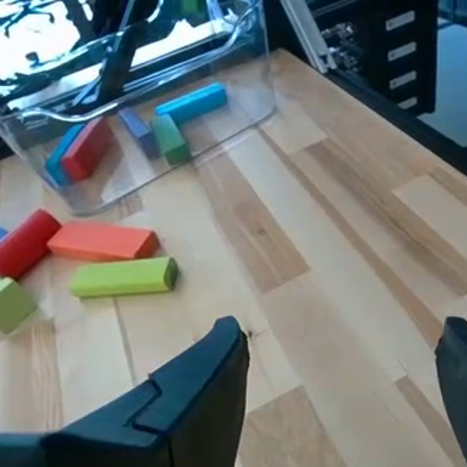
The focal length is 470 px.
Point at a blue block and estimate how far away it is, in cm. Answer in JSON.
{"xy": [205, 99], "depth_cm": 41.9}
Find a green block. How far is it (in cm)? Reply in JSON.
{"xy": [174, 148], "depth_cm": 42.5}
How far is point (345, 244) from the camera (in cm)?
32.7
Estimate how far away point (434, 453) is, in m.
0.220
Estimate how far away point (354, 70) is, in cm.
65.0
